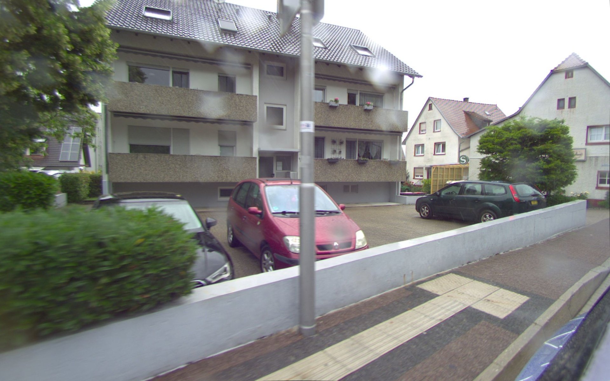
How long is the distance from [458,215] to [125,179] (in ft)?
42.1

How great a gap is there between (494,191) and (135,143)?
14.7 meters

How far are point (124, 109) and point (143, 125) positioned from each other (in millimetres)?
1818

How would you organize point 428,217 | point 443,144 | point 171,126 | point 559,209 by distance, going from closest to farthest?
point 559,209 < point 428,217 < point 171,126 < point 443,144

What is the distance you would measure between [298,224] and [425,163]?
36.7 metres

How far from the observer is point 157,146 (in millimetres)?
14789

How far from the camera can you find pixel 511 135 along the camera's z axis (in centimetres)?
1107

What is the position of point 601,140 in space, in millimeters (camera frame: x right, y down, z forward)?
(19491, -2871, 20467)

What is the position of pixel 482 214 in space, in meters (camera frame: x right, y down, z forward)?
(5.84, 0.86, 10.13)

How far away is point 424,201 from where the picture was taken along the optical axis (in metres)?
12.6

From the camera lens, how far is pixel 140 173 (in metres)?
13.0

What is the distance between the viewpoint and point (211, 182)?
15676 mm

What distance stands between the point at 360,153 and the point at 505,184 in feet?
33.0

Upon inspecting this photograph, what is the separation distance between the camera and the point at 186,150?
15216mm

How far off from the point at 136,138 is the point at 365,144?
14355 mm

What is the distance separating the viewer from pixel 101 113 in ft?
43.4

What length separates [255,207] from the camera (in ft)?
17.8

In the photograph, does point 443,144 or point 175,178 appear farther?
point 443,144

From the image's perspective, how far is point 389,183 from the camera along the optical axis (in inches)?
771

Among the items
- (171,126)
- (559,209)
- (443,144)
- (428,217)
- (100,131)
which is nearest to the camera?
(559,209)

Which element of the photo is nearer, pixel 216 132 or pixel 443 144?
pixel 216 132

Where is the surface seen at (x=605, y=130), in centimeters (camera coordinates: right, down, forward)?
(1985, -357, 2060)

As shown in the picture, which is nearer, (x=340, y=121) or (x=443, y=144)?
(x=340, y=121)
